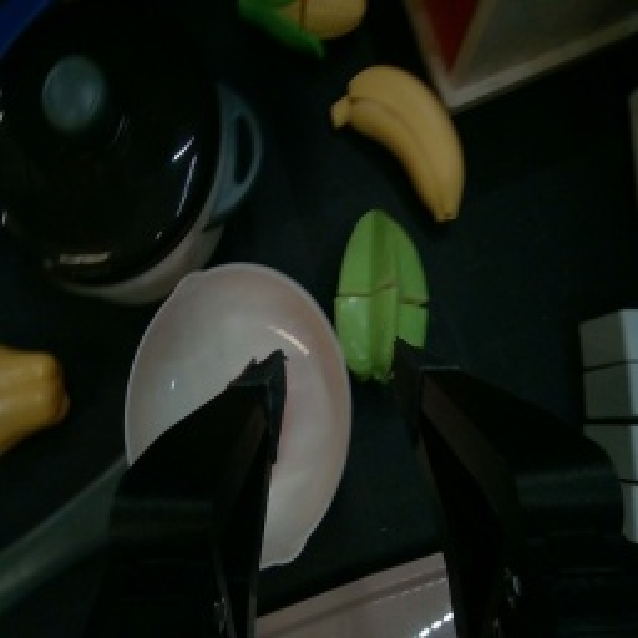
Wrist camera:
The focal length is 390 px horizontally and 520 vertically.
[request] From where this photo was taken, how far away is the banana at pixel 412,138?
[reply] roughly 0.233m
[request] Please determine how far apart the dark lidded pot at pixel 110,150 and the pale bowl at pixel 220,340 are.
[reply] roughly 0.093m
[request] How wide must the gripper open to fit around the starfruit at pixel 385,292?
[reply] roughly 0.050m
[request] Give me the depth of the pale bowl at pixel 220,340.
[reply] roughly 0.230m
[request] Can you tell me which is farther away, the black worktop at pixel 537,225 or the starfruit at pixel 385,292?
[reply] the black worktop
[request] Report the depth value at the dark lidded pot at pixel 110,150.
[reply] roughly 0.176m
